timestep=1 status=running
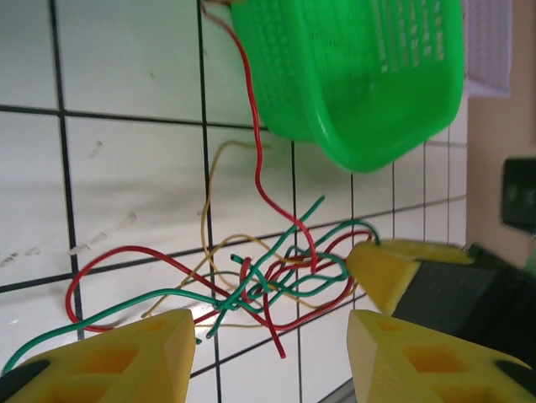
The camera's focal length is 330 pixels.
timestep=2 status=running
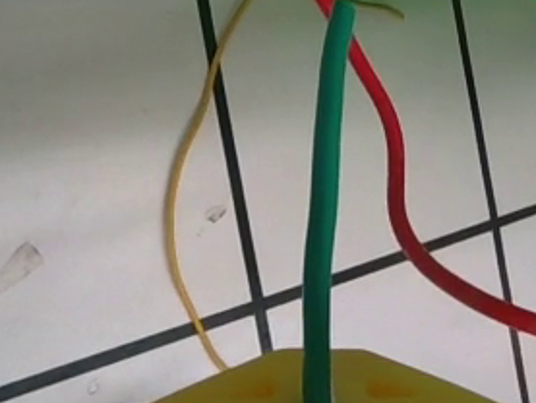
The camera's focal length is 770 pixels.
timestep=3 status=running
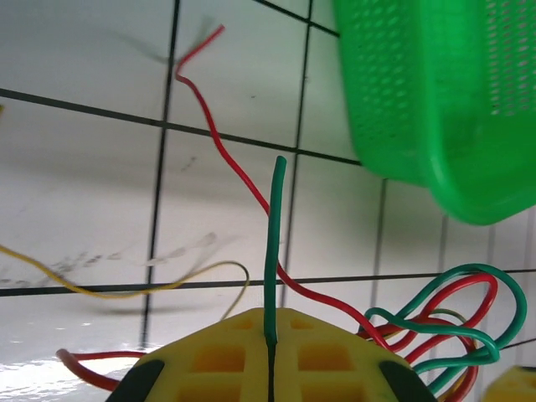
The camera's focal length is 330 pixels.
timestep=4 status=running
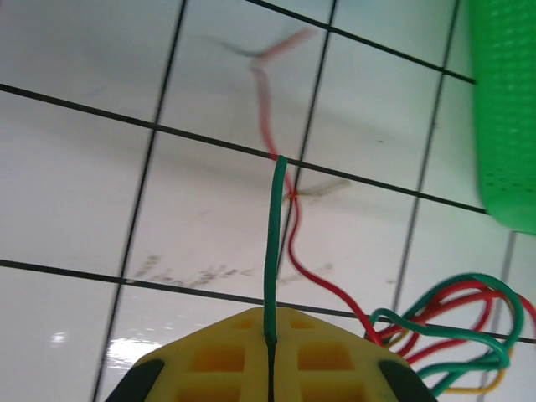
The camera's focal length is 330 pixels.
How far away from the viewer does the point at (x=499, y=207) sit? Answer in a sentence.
Looking through the camera, the point at (x=499, y=207) is about 0.248 metres away.

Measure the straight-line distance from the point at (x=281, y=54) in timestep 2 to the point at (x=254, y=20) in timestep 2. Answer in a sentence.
Measured point to point, the point at (x=281, y=54) in timestep 2 and the point at (x=254, y=20) in timestep 2 are 0.014 metres apart.

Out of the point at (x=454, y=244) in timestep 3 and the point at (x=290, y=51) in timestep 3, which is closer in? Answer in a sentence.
Between the point at (x=454, y=244) in timestep 3 and the point at (x=290, y=51) in timestep 3, the one closer to the camera is the point at (x=290, y=51) in timestep 3.

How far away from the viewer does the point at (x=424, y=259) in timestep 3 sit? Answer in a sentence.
The point at (x=424, y=259) in timestep 3 has a depth from the camera of 0.337 metres.

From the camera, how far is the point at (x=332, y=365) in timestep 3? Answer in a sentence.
The camera sees the point at (x=332, y=365) in timestep 3 at a depth of 0.071 metres.

